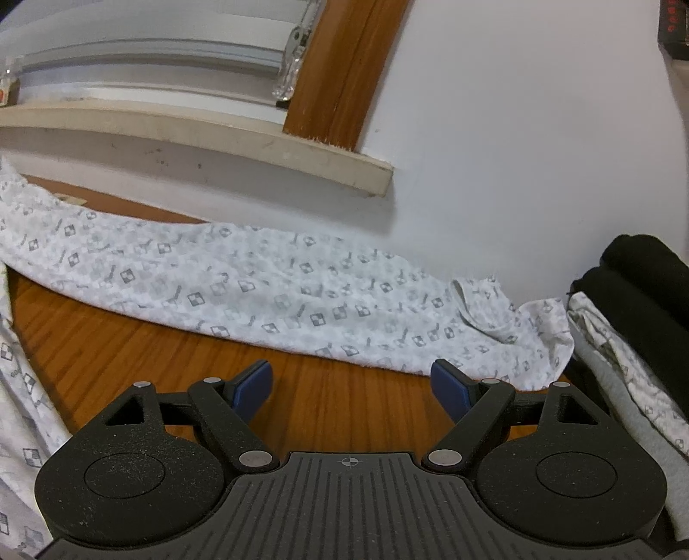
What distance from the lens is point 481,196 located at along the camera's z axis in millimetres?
321

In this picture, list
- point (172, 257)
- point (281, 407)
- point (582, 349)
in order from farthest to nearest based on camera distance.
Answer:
point (582, 349) → point (172, 257) → point (281, 407)

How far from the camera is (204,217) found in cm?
35.1

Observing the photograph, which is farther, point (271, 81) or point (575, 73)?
point (271, 81)

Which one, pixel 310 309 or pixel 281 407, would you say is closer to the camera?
pixel 281 407

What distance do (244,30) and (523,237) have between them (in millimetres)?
434

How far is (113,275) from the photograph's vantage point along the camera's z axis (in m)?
0.185

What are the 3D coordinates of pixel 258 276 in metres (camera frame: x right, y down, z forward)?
(-0.073, -0.009, 0.243)

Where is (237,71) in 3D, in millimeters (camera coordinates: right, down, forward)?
(-151, -280, 334)

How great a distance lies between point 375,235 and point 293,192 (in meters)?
0.100

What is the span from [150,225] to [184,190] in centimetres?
10.3

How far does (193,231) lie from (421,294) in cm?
22.3

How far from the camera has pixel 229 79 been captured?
34.3cm

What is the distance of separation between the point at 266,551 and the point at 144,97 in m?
0.543

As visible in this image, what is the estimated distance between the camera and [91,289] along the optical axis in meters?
0.167

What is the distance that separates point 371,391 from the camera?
0.192 meters

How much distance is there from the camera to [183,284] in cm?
20.7

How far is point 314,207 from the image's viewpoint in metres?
0.342

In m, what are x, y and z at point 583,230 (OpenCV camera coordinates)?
(0.280, -0.071, 0.322)

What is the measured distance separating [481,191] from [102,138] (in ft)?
1.606

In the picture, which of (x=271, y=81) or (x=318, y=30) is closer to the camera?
(x=318, y=30)

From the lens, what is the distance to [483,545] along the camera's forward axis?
0.035 metres

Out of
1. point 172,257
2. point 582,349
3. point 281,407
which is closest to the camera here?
point 281,407
